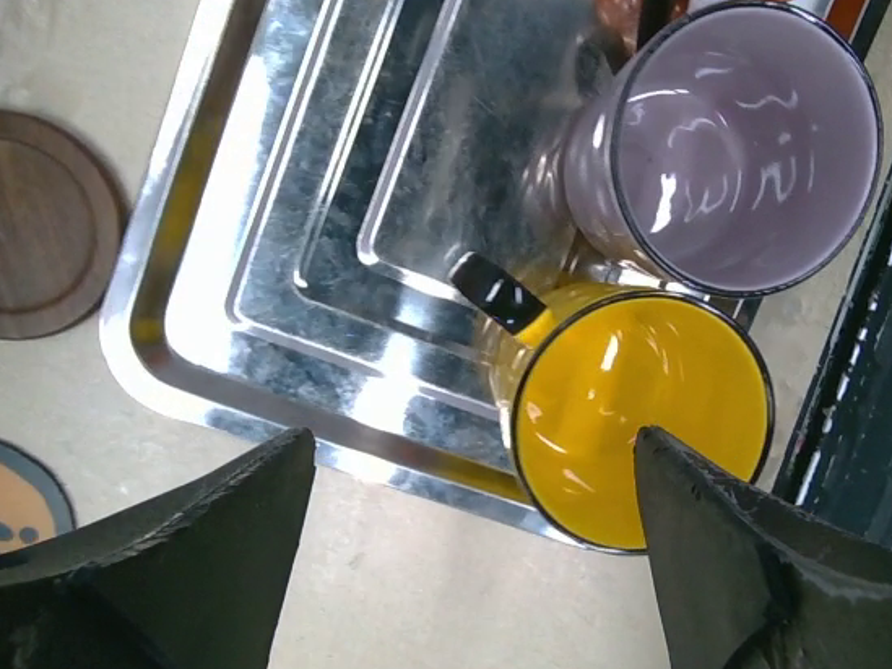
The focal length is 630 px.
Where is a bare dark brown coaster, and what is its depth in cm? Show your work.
Pixel: (51, 207)
Opposite edges: (51, 124), (51, 333)
Apparent size = 333 - 124 = 209 px
Physical size: about 8.3 cm
Depth = focal length * physical size / apparent size = 630 * 8.3 / 209 = 25.0 cm
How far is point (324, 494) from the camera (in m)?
0.28
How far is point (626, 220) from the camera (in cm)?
19.4
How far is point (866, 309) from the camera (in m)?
0.30
